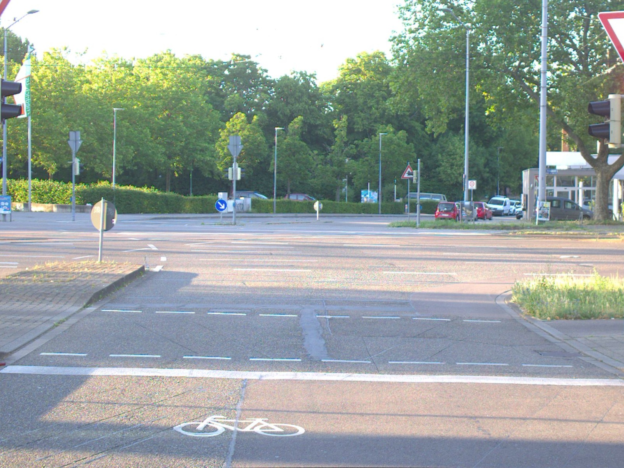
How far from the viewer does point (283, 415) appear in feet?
31.5

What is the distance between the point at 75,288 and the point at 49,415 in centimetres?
998

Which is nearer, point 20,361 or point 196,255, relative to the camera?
point 20,361

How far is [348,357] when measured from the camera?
43.7 ft

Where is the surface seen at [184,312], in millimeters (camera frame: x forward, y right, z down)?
(17326, -1652, 1011)

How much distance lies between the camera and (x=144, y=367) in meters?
12.0

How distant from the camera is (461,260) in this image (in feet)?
99.3

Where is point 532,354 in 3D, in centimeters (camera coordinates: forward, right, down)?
(1419, 235, 127)

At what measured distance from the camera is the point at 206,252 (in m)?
31.3

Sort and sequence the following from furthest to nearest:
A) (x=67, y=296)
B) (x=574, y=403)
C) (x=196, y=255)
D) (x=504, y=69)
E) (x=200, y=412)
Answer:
(x=504, y=69)
(x=196, y=255)
(x=67, y=296)
(x=574, y=403)
(x=200, y=412)

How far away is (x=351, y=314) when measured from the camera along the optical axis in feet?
59.0

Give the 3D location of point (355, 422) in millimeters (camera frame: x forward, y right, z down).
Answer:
(9337, 300, 1311)

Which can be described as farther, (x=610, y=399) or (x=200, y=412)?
(x=610, y=399)

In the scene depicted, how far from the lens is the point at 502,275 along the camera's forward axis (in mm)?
26459

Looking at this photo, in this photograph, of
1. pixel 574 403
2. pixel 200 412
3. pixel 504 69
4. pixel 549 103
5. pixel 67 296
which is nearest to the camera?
pixel 200 412

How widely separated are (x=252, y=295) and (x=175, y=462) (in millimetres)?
12486

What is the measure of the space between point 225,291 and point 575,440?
1245 centimetres

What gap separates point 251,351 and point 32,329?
2858mm

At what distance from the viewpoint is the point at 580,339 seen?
15770 millimetres

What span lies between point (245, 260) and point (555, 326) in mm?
12613

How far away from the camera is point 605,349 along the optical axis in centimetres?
1486

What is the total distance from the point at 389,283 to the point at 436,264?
556 cm

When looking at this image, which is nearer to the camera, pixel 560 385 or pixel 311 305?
pixel 560 385
